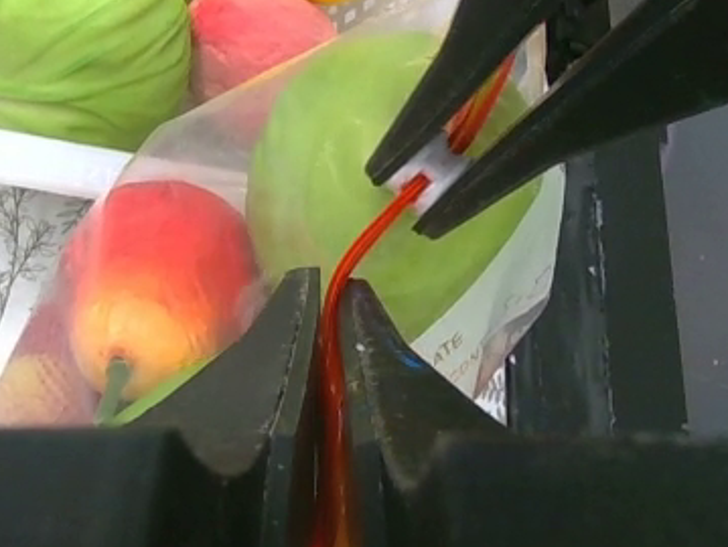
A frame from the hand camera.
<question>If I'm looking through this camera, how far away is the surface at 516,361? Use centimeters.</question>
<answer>42.7 cm</answer>
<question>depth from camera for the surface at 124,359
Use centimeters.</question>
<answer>17.6 cm</answer>
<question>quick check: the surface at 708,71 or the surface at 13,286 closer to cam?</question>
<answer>the surface at 708,71</answer>
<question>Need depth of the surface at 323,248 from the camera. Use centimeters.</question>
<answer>17.3 cm</answer>
